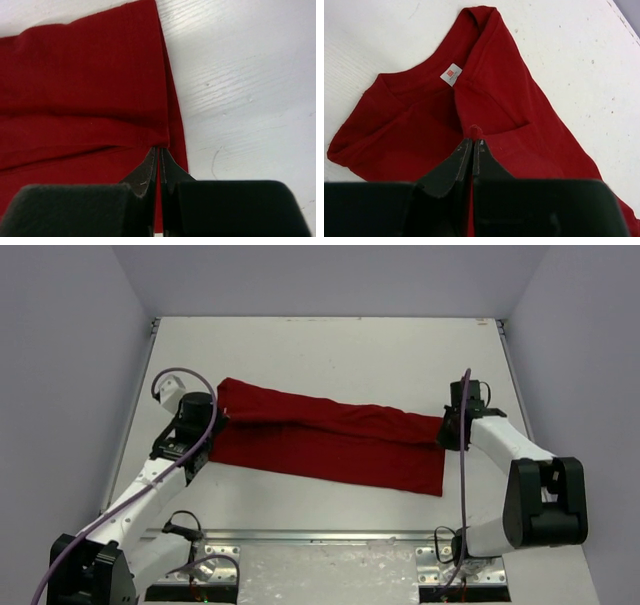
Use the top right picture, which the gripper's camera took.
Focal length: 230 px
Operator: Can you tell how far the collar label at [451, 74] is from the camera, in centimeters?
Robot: 28.6 centimeters
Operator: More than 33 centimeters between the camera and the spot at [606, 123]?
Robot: yes
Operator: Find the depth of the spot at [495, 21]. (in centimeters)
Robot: 31.4 centimeters
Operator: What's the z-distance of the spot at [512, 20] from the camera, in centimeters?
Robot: 35.0 centimeters
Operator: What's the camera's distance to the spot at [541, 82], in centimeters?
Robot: 36.8 centimeters
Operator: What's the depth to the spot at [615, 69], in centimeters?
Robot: 46.8 centimeters
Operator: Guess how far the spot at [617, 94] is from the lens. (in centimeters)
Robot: 46.3 centimeters
